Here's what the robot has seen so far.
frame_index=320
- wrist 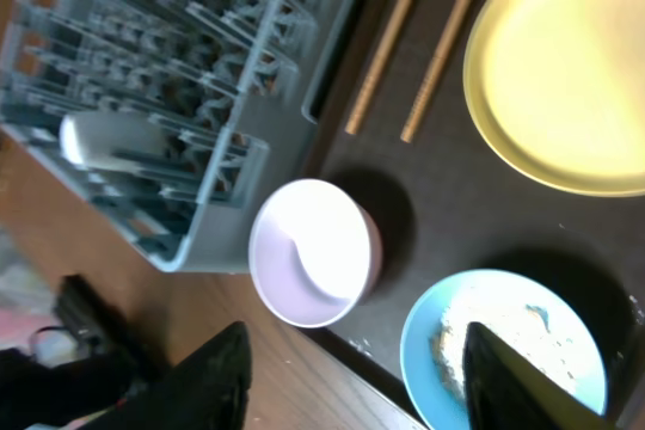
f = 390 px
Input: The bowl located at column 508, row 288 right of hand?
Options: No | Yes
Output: Yes
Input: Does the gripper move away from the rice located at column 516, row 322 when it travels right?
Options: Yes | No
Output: No
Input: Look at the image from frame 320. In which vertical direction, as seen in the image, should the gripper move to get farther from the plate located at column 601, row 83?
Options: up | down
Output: down
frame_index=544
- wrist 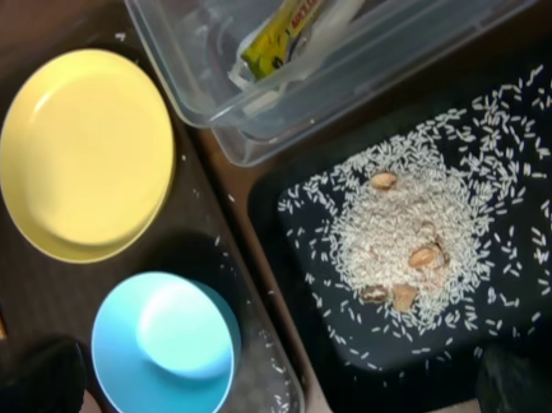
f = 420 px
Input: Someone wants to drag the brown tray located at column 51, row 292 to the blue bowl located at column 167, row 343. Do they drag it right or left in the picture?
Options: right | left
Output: right
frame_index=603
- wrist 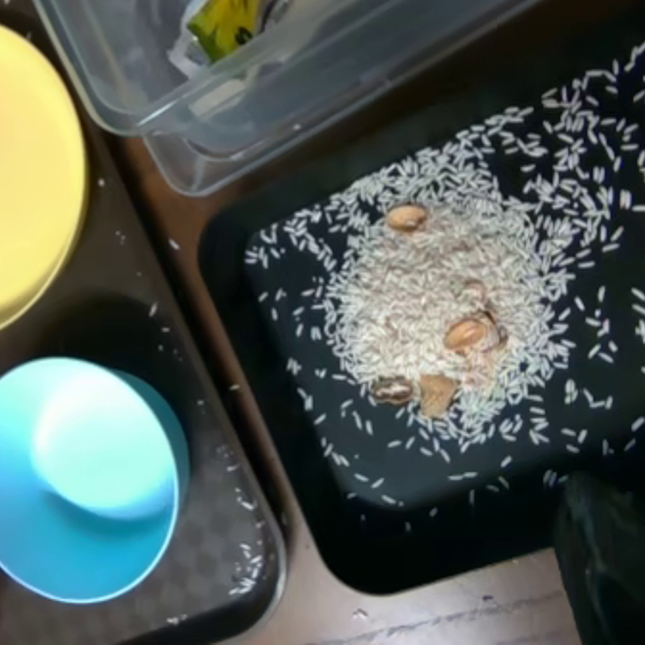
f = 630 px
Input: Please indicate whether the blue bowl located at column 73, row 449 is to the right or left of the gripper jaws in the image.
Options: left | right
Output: left
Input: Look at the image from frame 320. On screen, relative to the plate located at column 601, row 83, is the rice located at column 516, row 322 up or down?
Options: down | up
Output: down
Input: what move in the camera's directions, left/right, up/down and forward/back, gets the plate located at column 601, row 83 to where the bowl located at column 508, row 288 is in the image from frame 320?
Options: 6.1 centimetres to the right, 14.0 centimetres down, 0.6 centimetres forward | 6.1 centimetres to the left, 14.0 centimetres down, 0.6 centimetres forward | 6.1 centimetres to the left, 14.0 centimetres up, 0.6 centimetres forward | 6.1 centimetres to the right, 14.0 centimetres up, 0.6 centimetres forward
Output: 6.1 centimetres to the left, 14.0 centimetres down, 0.6 centimetres forward
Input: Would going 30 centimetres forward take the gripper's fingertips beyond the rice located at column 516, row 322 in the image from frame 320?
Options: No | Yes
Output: Yes
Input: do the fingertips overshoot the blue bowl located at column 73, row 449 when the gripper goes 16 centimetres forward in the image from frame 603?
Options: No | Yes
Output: No
